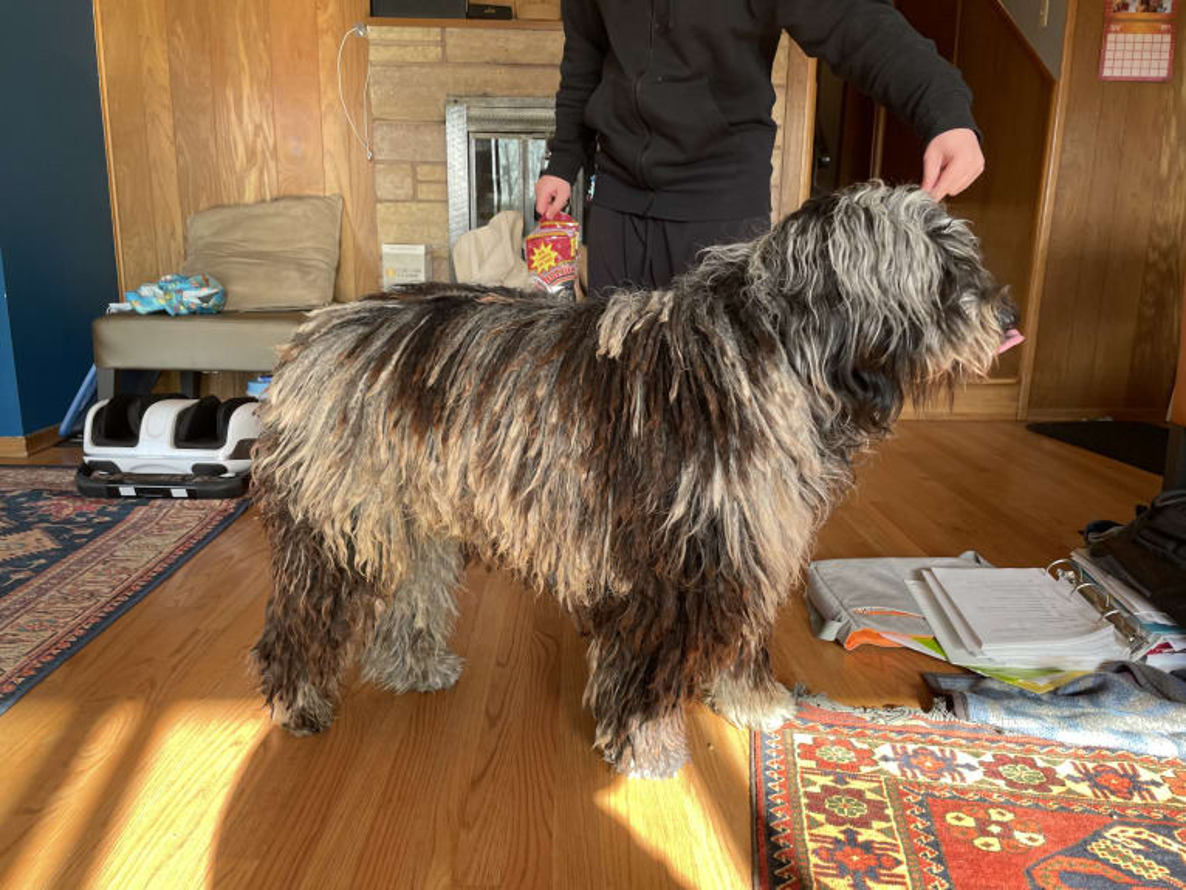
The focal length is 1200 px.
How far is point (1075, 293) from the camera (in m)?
3.254
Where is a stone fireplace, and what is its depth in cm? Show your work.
Position in the image: (482, 116)
Endpoints: (377, 150), (785, 39)
Apparent size = √((785 − 377)² + (150 − 39)²) = 423 px
True size ≈ 111.8 cm
Depth = focal length × true size ÷ apparent size = 1200 × 111.8 ÷ 423 = 317.2 cm
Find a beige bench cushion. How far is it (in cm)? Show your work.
Position in the image: (192, 341)
Endpoints: (95, 344), (291, 336)
Apparent size = √((291 − 95)² + (344 − 336)²) = 196 px
True size ≈ 46.9 cm
Depth = focal length × true size ÷ apparent size = 1200 × 46.9 ÷ 196 = 287.1 cm
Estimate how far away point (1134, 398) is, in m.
3.323
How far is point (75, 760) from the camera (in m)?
1.437
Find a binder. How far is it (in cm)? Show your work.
Position in the image: (1103, 604)
Endpoints: (1056, 559), (1149, 649)
Apparent size = √((1149 − 1056)² + (649 − 559)²) = 129 px
True size ≈ 19.0 cm
Depth = focal length × true size ÷ apparent size = 1200 × 19.0 ÷ 129 = 176.7 cm
